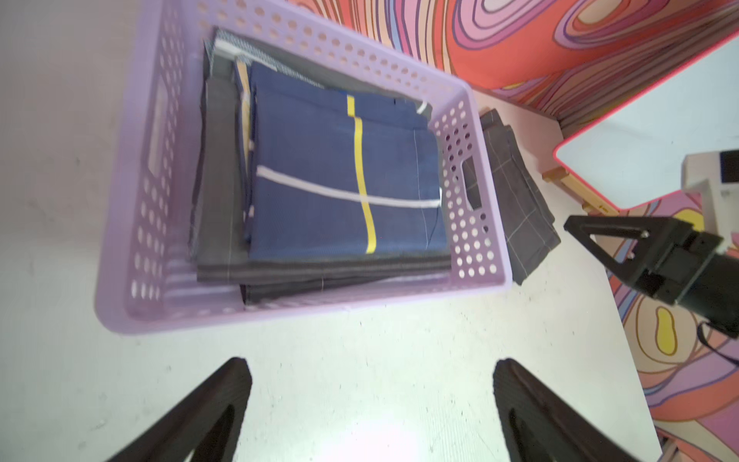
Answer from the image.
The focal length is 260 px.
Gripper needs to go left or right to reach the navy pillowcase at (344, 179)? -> left
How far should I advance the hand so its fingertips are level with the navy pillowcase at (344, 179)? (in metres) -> 0.192
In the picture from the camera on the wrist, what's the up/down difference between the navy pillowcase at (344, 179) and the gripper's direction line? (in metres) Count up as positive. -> +0.010
